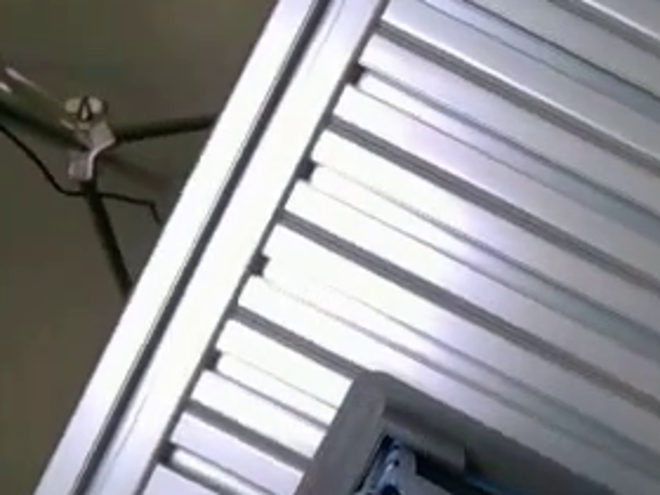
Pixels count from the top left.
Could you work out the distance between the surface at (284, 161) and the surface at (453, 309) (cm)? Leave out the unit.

8.5

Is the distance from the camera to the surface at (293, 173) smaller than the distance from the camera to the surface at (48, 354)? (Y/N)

Y

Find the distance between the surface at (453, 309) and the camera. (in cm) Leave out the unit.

34.7

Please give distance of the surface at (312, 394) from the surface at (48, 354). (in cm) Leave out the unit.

96.9

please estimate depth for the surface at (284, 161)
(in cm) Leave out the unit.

36.0

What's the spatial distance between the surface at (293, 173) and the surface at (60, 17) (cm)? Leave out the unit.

104.7

